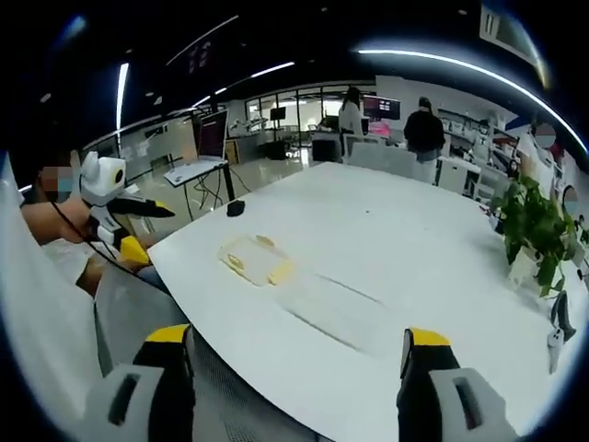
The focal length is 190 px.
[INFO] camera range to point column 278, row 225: 58.3 cm
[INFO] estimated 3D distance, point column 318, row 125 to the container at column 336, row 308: 503.7 cm
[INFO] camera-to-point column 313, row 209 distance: 65.5 cm
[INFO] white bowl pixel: can't see any white bowl
